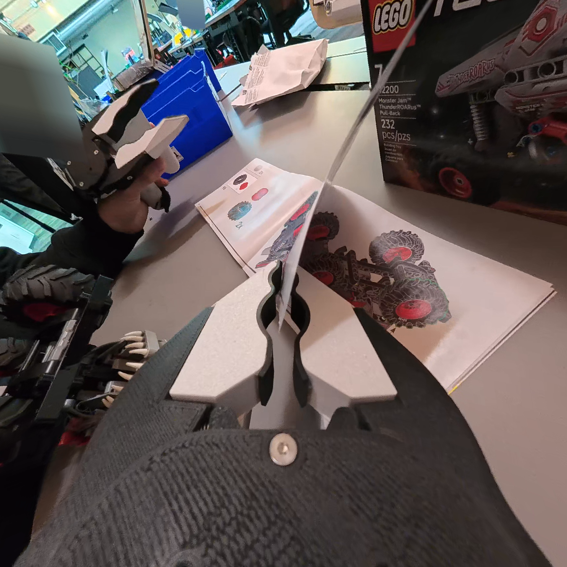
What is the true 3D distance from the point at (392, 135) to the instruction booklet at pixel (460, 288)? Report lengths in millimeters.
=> ~129 mm
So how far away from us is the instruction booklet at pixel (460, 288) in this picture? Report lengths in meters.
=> ~0.154 m
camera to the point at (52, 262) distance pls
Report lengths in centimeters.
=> ~33.6 cm
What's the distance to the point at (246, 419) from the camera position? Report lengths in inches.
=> ~6.5 in
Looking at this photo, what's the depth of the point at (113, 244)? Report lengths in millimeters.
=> ~356 mm
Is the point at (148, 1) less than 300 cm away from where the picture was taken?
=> no
